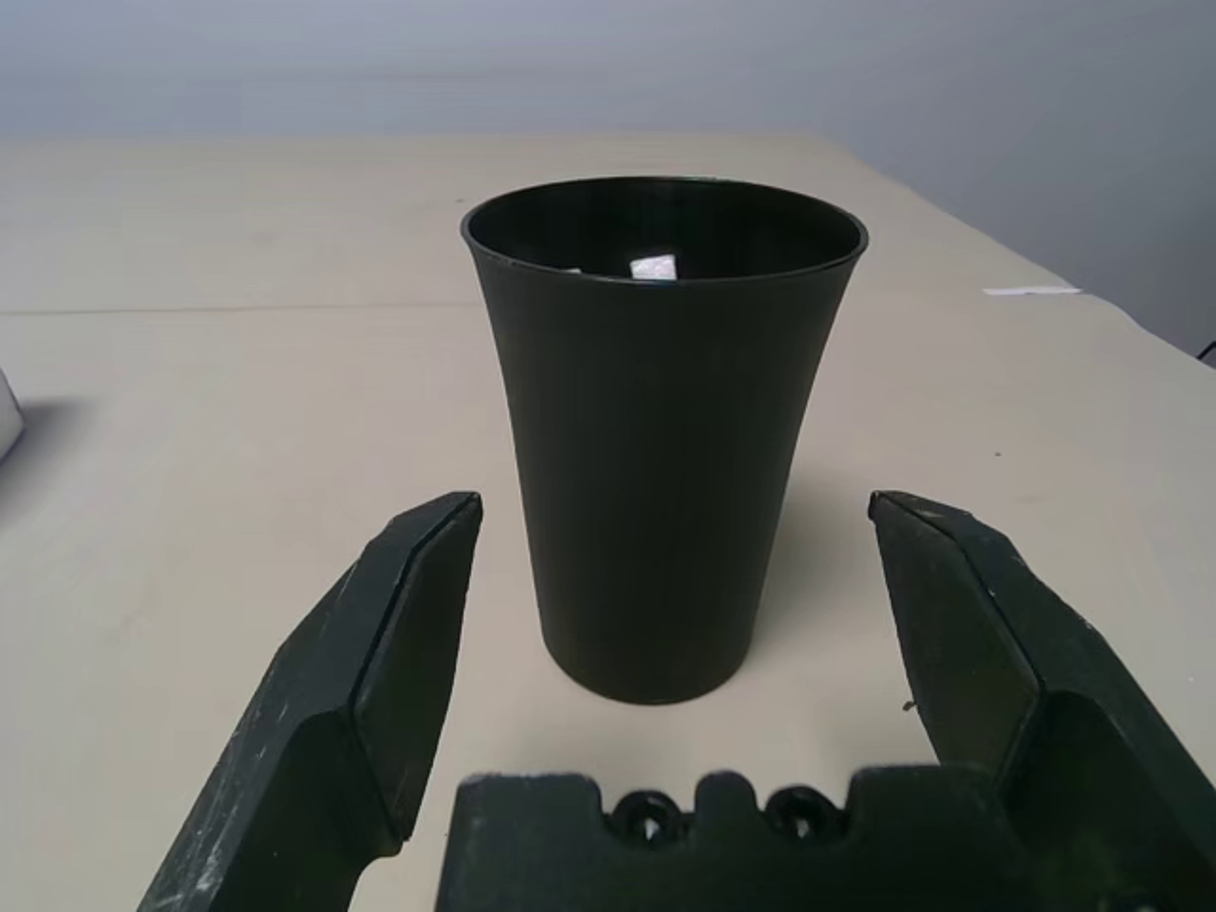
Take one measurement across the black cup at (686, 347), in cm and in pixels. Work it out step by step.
Physical size ≈ 12.5 cm
Edge pixels: (652, 177), (747, 646)
Apparent size = sqrt((747 - 652)^2 + (646 - 177)^2) = 479 px
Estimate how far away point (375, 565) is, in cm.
9.6
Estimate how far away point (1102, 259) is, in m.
1.289
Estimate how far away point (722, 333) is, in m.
0.133
